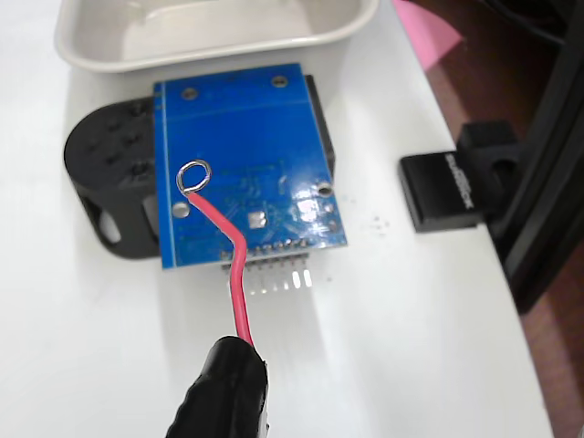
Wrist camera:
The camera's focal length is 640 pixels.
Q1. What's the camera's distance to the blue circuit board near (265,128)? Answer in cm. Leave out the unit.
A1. 33.7

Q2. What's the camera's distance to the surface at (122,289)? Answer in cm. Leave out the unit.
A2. 36.3

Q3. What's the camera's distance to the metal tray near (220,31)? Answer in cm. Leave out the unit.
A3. 49.3

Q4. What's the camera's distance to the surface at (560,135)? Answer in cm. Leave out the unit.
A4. 28.7

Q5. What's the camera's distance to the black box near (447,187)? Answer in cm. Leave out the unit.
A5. 39.8

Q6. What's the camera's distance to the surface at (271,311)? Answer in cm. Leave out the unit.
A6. 35.9

